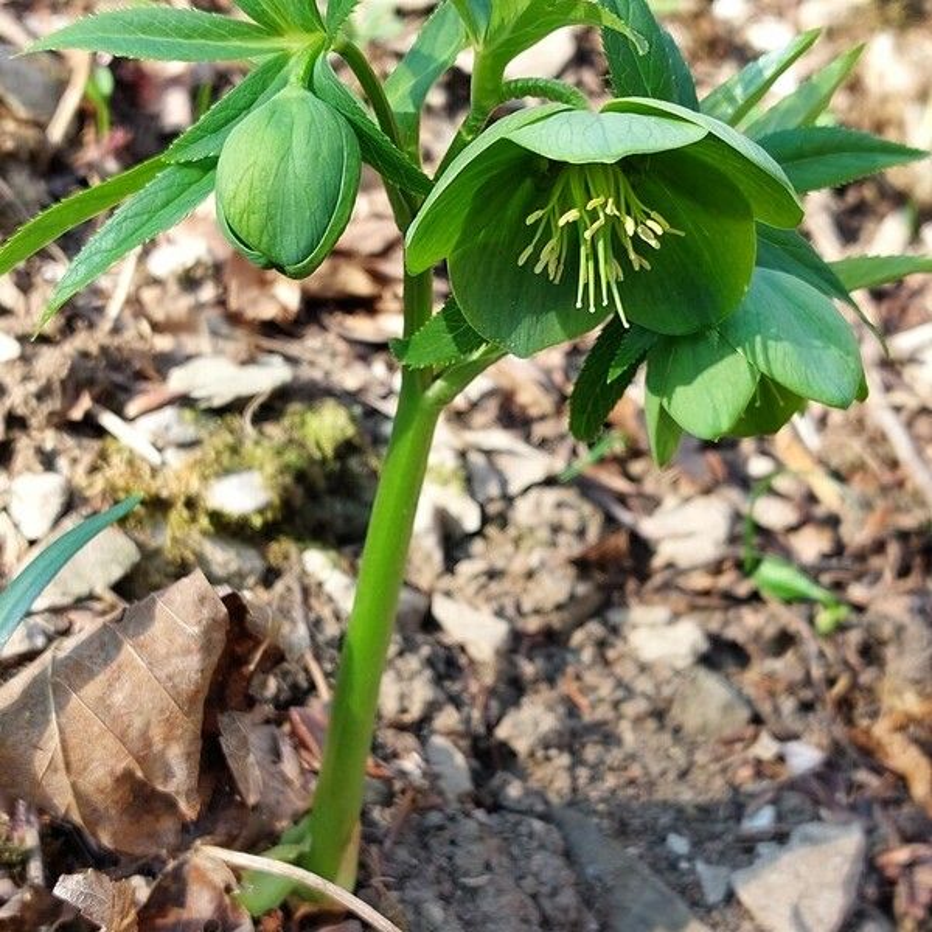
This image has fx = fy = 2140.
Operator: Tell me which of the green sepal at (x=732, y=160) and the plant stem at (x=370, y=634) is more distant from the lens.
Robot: The plant stem
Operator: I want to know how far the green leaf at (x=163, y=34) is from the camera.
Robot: 0.265 metres
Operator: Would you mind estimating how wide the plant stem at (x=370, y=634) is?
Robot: 0.006 metres
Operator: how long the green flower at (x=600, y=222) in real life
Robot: 0.049 metres
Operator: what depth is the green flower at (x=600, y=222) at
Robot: 0.261 metres
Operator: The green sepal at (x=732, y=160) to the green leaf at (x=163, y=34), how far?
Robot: 0.072 metres
